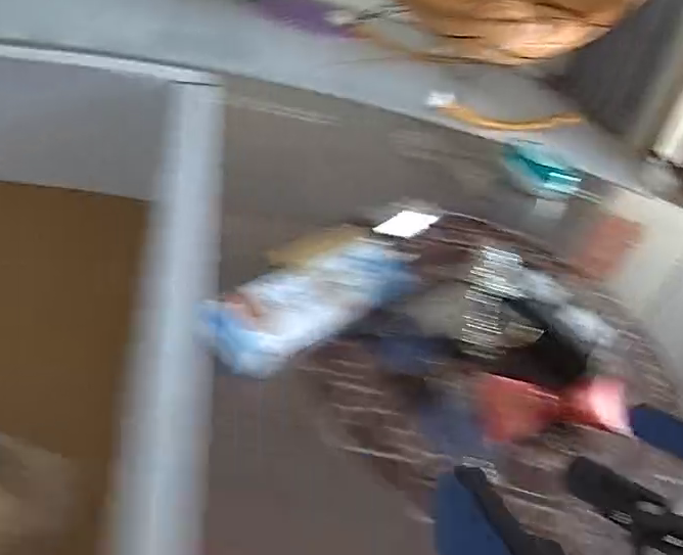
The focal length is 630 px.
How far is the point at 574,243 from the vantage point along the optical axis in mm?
625

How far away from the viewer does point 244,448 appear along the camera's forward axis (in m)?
0.326

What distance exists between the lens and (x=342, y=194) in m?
0.541

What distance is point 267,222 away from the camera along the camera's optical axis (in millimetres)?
478

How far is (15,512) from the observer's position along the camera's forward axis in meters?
0.249

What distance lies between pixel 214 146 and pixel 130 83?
0.160m

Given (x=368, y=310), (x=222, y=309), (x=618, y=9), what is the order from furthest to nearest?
(x=618, y=9) → (x=368, y=310) → (x=222, y=309)

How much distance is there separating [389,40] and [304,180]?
199.1 centimetres

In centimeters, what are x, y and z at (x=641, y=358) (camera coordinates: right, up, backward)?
(27.5, -6.9, -51.7)

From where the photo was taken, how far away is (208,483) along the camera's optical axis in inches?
11.89

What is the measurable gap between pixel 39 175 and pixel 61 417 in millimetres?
198

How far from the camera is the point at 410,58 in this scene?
2348 mm

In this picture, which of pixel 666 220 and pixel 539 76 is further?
pixel 539 76

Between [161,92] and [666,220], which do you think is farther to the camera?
[666,220]

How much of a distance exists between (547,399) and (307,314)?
170mm

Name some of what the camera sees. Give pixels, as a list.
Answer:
- container (145, 411)

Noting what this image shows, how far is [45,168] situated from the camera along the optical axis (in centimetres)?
40.2

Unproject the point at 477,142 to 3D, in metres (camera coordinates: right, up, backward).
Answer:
(0.167, 0.158, -0.724)
